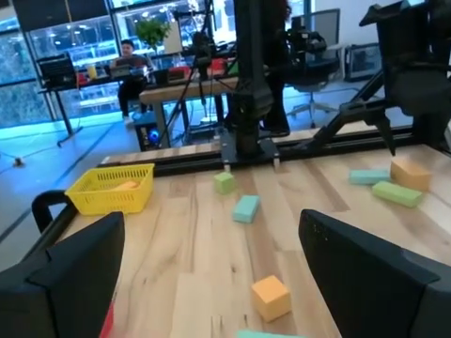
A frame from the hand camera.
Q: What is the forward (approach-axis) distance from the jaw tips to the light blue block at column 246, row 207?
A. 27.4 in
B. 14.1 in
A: B
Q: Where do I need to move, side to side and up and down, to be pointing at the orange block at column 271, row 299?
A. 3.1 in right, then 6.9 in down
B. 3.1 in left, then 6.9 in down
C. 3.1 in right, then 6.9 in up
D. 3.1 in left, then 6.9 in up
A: A
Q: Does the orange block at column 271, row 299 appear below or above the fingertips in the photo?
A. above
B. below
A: B
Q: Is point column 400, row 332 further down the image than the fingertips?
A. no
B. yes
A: B
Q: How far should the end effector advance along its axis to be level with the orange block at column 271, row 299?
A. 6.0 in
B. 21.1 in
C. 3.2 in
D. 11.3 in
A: A
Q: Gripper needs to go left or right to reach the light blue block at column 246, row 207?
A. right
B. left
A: A
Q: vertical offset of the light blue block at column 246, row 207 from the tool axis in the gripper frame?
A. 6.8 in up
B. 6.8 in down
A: B
